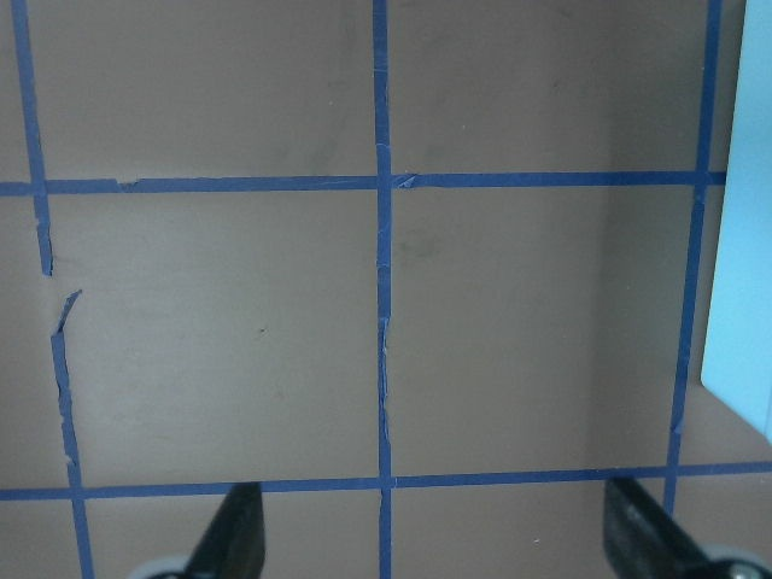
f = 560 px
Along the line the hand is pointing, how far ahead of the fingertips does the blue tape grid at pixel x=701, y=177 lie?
About 27.2 cm, forward only.
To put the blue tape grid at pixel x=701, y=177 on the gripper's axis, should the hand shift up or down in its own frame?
The gripper should go up.
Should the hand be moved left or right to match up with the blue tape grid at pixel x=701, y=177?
From what I can see, right.
